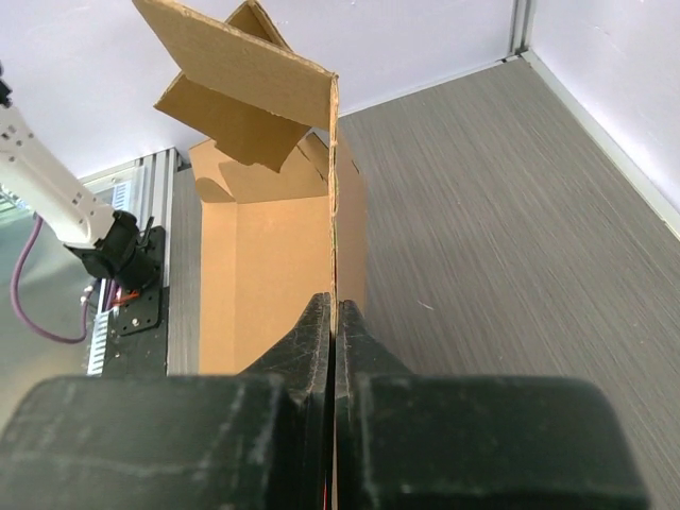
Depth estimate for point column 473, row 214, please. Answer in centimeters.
About 61.0 cm.

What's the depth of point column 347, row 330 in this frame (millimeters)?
I'd say 107 mm.

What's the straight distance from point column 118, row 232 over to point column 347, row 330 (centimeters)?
56.6 cm

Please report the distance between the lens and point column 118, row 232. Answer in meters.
Looks like 0.576 m.

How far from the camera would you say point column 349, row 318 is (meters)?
It's 0.118 m away.

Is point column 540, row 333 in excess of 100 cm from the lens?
Nope.

